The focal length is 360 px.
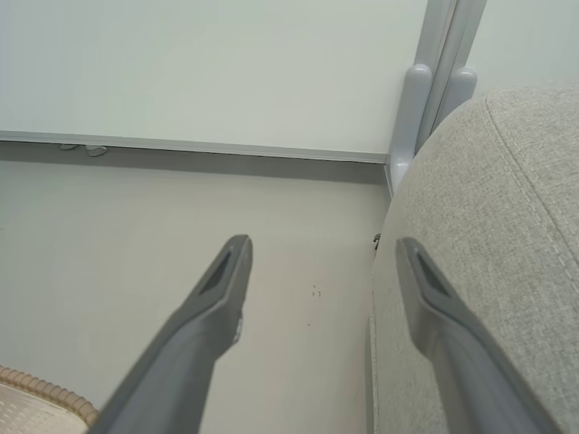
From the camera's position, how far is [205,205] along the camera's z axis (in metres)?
0.637

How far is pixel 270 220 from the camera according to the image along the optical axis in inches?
24.14

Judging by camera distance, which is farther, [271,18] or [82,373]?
[271,18]

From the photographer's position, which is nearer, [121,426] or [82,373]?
[121,426]

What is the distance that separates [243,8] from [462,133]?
1.273 feet

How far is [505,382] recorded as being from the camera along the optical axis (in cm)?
6.1

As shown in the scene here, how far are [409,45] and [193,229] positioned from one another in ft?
1.420

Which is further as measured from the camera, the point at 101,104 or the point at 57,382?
the point at 101,104

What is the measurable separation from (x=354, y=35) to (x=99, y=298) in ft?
1.673

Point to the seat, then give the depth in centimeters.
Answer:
[575, 247], 13.7 centimeters

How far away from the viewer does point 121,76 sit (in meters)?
0.572

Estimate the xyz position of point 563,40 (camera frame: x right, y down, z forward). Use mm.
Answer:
(387, -250, 477)

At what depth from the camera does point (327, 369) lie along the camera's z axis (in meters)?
0.429

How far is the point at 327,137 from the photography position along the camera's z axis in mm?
616

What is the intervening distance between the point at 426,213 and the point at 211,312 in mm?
183

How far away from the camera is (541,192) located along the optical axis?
0.534 ft

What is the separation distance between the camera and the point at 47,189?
666mm

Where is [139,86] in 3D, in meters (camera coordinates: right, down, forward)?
(-0.237, -0.207, 0.581)
